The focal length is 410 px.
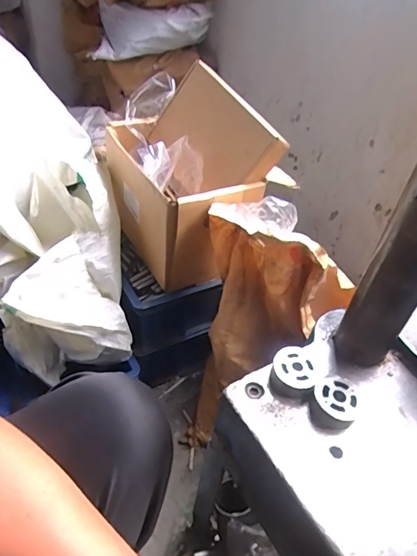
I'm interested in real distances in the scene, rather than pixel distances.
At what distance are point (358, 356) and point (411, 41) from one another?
32.29 inches

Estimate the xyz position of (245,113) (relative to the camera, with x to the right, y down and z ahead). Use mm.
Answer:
(61, -273, 676)

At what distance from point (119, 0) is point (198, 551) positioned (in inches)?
54.23

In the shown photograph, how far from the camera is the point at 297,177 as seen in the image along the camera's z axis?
1.272 meters

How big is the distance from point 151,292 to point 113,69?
0.878 m

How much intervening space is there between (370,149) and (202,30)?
0.653 m

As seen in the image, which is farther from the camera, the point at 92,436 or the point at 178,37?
the point at 178,37

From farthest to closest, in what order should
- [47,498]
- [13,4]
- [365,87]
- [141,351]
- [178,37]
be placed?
[13,4] → [178,37] → [365,87] → [141,351] → [47,498]

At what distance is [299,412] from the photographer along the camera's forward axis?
0.438 metres

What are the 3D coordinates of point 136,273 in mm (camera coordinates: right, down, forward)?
(-141, -9, 796)

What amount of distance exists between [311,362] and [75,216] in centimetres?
47.9

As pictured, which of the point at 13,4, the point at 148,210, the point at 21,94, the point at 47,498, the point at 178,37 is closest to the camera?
the point at 47,498

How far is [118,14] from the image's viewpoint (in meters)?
1.233

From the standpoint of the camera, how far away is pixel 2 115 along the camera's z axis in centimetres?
91.1

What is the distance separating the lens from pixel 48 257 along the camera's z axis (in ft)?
2.321

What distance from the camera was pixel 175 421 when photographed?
2.868ft

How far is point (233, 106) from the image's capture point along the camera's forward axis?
2.259 ft

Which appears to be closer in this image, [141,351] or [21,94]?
[141,351]

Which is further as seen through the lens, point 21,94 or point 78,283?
point 21,94

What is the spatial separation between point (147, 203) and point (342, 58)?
0.765 metres

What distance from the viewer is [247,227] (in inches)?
25.54

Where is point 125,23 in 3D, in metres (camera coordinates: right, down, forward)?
(-0.254, -0.783, 1.253)

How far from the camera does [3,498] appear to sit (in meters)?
0.268
